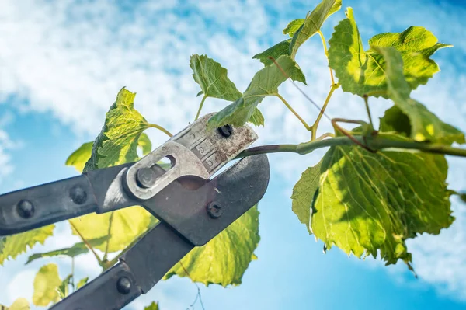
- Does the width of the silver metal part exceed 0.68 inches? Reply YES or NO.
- YES.
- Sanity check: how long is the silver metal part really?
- ~4 inches.
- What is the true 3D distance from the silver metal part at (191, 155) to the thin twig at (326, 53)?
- ~5 inches.
